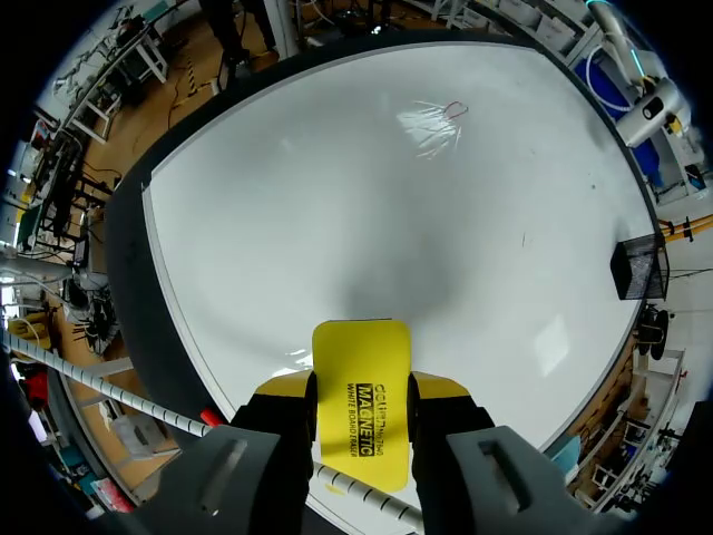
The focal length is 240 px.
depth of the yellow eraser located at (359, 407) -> 96 millimetres
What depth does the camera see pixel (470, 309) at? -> 187 millimetres
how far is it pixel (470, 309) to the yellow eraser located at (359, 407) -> 135 millimetres
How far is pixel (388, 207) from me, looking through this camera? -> 194 millimetres
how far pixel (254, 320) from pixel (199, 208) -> 129 millimetres
